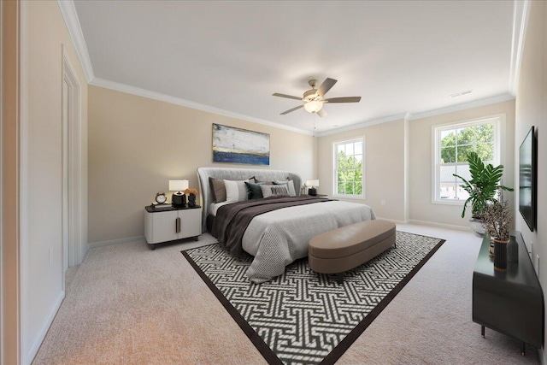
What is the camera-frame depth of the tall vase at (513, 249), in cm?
162.8
